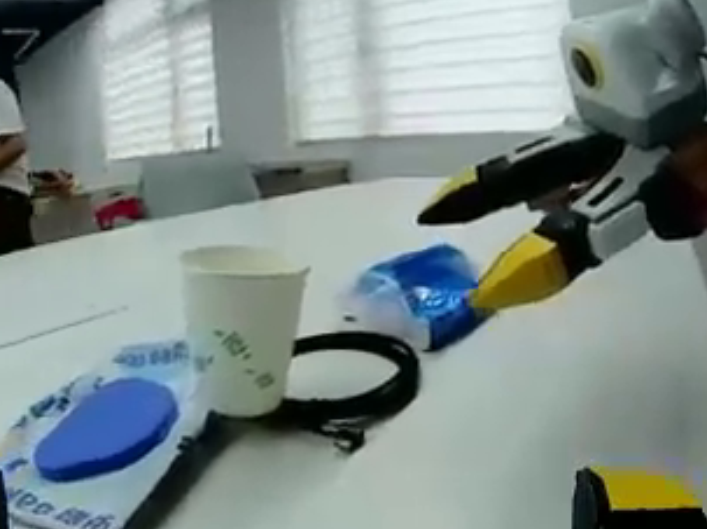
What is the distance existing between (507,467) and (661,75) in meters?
0.21

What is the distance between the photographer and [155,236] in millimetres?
918

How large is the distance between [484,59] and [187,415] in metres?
2.37

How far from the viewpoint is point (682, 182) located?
218 mm

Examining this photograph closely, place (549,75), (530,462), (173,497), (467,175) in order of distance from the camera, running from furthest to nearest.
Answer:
(549,75) → (467,175) → (530,462) → (173,497)

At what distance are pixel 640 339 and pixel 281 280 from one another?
310mm

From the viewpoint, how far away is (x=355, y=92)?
2655 millimetres

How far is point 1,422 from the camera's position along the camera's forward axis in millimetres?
262

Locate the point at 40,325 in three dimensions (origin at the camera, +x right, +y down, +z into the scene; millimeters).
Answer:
(-324, 67, 439)

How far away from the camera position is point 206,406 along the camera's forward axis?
0.846ft

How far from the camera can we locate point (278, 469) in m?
0.24

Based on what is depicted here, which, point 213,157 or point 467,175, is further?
point 213,157

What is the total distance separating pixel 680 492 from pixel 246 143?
129.34 inches

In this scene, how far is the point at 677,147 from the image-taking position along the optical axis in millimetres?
216

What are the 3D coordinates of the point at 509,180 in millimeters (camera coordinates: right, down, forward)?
(102, -53, 307)

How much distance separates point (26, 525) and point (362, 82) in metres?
2.71

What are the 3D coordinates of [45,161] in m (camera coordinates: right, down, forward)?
(-3.439, -1.142, 4.692)

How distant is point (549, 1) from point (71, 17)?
4.51 metres

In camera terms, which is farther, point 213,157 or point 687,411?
point 213,157

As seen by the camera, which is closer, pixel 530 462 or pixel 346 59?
pixel 530 462

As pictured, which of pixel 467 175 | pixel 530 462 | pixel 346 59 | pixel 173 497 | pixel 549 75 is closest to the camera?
pixel 173 497

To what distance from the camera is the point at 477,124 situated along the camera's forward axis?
2345mm

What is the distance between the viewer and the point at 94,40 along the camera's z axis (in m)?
3.89
